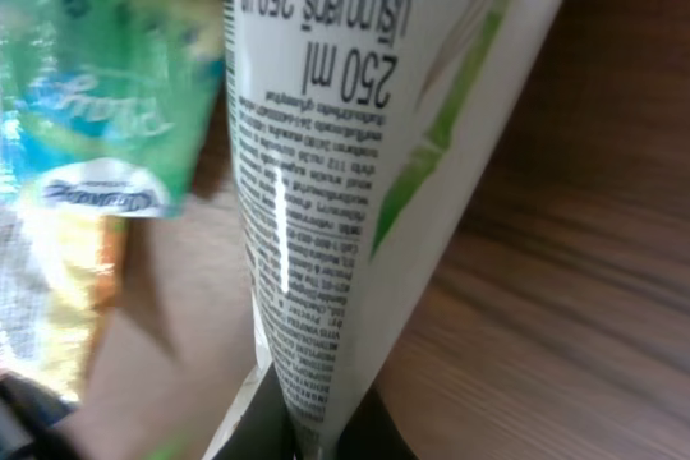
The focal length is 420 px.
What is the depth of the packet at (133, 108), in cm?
11.6
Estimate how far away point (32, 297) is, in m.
0.177
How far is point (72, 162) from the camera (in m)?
0.124
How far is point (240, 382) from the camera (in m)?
0.169
